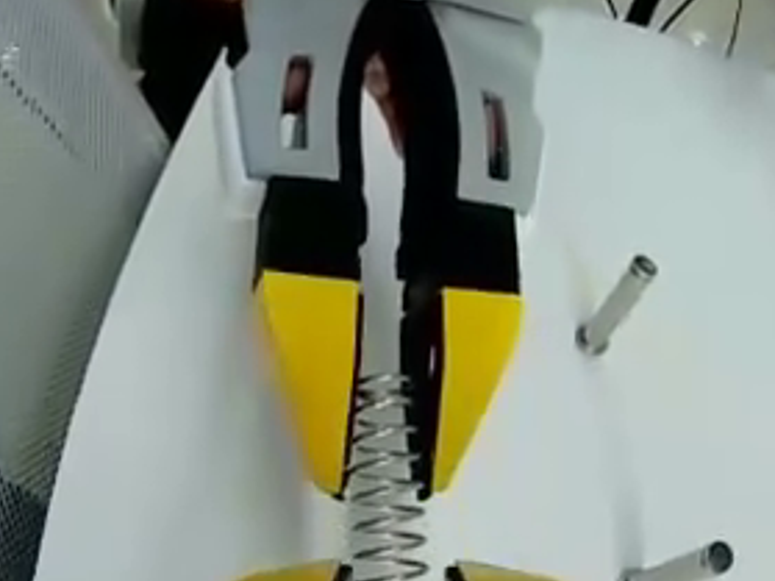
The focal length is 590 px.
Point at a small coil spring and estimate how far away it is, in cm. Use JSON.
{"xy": [387, 510], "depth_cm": 12.3}
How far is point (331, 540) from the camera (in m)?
0.201
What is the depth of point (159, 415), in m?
0.220
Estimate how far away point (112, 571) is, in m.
0.181
